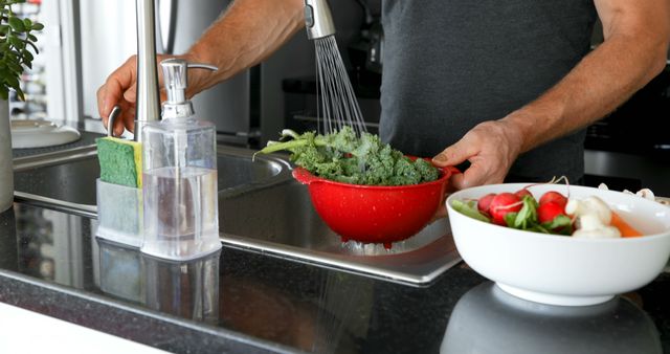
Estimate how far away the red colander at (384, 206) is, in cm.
105.1
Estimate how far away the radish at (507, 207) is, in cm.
84.2
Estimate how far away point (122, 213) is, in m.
1.044
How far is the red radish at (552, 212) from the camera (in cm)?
82.4
